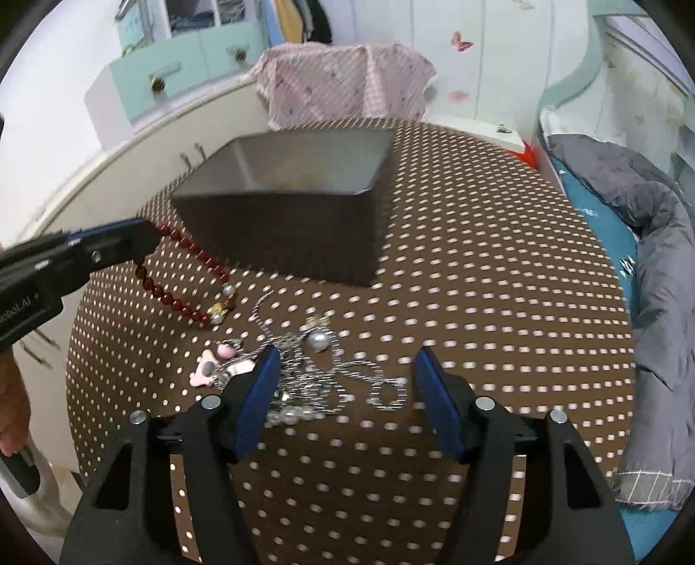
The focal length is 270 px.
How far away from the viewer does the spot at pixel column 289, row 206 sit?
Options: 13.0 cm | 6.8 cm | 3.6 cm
13.0 cm
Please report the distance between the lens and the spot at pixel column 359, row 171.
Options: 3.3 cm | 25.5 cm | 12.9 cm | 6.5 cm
12.9 cm
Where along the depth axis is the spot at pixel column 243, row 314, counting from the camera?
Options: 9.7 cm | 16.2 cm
16.2 cm
